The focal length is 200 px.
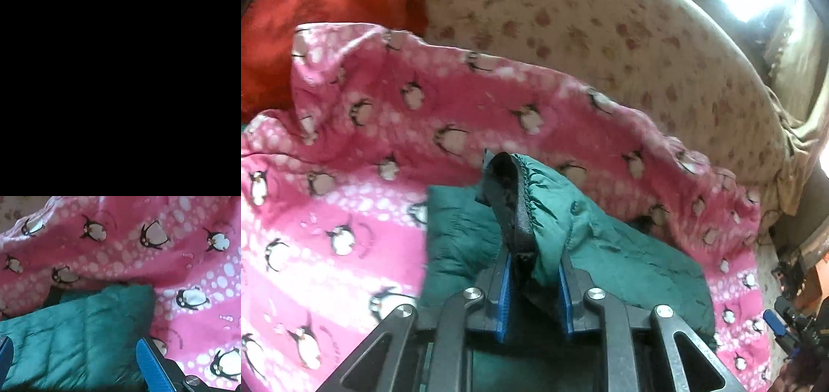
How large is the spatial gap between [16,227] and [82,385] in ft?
1.025

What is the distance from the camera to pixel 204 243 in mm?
331

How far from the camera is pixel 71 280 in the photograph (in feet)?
1.257

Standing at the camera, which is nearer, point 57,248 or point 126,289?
point 126,289

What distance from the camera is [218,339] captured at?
25.6 cm

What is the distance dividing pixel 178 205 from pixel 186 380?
0.314 meters

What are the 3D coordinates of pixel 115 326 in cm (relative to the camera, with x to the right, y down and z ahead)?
(-0.6, 4.1, 25.6)

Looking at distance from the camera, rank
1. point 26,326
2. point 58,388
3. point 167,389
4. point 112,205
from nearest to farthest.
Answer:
1. point 167,389
2. point 58,388
3. point 26,326
4. point 112,205

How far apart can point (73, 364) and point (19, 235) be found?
26.7 centimetres

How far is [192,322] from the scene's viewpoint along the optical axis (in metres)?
0.290

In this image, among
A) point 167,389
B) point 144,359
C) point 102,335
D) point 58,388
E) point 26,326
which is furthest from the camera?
point 26,326

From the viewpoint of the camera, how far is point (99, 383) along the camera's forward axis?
0.204 meters

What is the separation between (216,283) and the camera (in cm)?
31.6

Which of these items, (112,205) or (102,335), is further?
(112,205)

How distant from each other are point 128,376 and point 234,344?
153mm

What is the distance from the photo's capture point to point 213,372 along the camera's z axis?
224mm

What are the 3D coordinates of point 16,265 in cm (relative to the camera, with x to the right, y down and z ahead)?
(-21.4, -6.0, 37.4)

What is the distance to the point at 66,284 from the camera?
1.270 feet

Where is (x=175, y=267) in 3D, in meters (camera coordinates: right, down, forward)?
(0.099, -0.046, 0.346)

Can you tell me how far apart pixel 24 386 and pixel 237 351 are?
0.924 feet

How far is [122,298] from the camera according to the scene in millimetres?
292

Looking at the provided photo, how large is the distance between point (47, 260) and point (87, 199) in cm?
14.0

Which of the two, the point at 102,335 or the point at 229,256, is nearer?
the point at 102,335
